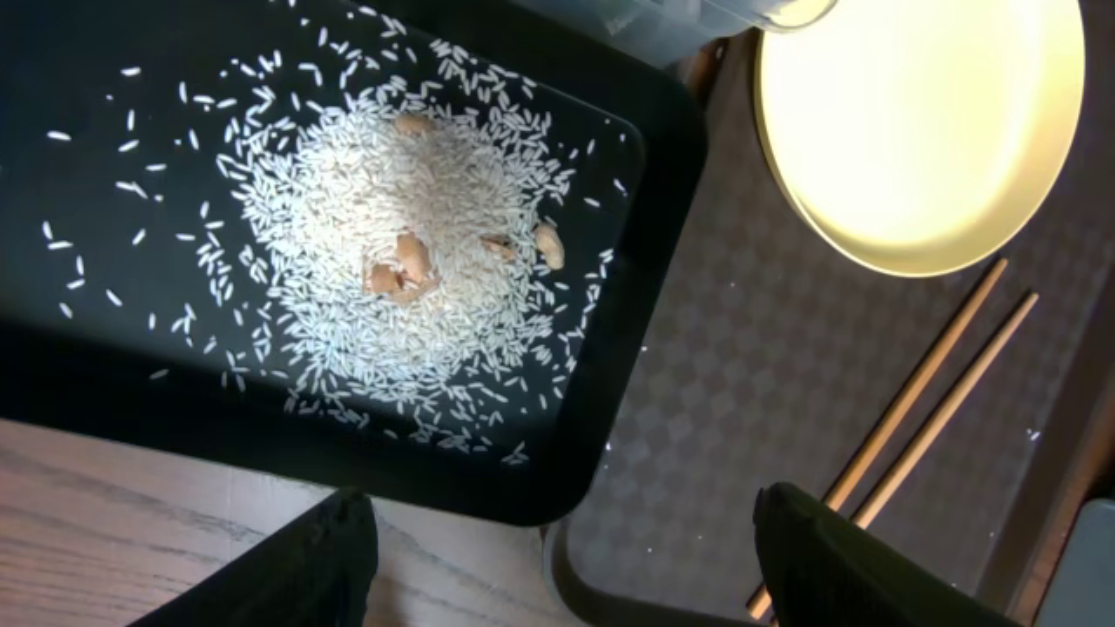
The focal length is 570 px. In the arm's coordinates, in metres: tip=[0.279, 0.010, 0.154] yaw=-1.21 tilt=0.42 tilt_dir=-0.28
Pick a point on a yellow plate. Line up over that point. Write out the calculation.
Yellow plate: pixel (919, 93)
Spot straight below the gripper: (465, 346)
Error right in the picture ~ 0.228 m
Error up in the picture ~ 0.123 m
Picture right, in the arm's axes = (cos(yaw), sin(yaw)) = (cos(-1.21), sin(-1.21)) = (0.353, -0.936)
Picture up, in the arm's axes = (-sin(yaw), cos(yaw)) = (0.936, 0.353)
Move = error right * picture right + error up * picture up = 0.228 * (0.353, -0.936) + 0.123 * (0.936, 0.353) = (0.196, -0.170) m
Goal = tip + move = (0.279, 0.010) + (0.196, -0.170) = (0.475, -0.160) m
Length of the move = sqrt(0.196**2 + (-0.170)**2) = 0.259 m
Lined up before moving (within 0.02 m)? 0.259 >= 0.02, so no
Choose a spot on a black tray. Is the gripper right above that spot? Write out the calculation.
Black tray: pixel (75, 385)
Spot straight below the gripper: (465, 346)
Error right in the picture ~ -0.145 m
Error up in the picture ~ -0.008 m
Picture right, in the arm's axes = (cos(yaw), sin(yaw)) = (cos(-1.21), sin(-1.21)) = (0.353, -0.936)
Picture up, in the arm's axes = (-sin(yaw), cos(yaw)) = (0.936, 0.353)
Move = error right * picture right + error up * picture up = -0.145 * (0.353, -0.936) + (-0.008) * (0.936, 0.353) = (-0.059, 0.133) m
Goal = tip + move = (0.279, 0.010) + (-0.059, 0.133) = (0.220, 0.143) m
Length of the move = sqrt((-0.059)**2 + 0.133**2) = 0.145 m
Lined up (within 0.02 m)? 0.145 >= 0.02, so no
